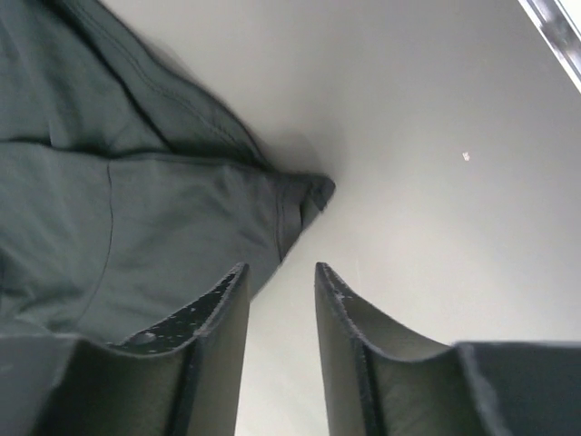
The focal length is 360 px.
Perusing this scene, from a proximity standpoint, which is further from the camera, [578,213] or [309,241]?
[309,241]

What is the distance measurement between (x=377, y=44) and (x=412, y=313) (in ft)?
0.47

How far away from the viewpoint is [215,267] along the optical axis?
0.22 metres

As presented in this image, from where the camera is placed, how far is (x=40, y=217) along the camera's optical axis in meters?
0.25

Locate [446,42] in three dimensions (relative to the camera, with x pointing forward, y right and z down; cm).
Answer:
(14.1, 6.3, -7.2)

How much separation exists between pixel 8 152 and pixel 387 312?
26.0cm

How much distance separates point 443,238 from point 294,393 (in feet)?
0.53

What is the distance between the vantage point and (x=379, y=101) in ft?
0.52

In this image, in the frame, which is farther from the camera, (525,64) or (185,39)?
(185,39)

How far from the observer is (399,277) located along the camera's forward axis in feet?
0.64

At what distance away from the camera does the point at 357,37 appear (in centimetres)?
15.0

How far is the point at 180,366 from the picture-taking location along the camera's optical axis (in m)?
0.05

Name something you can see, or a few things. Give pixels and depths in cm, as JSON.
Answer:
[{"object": "metal corner rail", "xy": [554, 37], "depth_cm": 13.1}]

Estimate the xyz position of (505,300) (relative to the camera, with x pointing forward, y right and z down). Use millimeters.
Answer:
(182, 111, 41)

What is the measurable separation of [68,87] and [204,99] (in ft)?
0.26

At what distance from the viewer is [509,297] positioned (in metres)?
0.18

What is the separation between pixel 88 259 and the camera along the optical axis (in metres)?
0.25

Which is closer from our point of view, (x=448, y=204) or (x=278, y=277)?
(x=448, y=204)
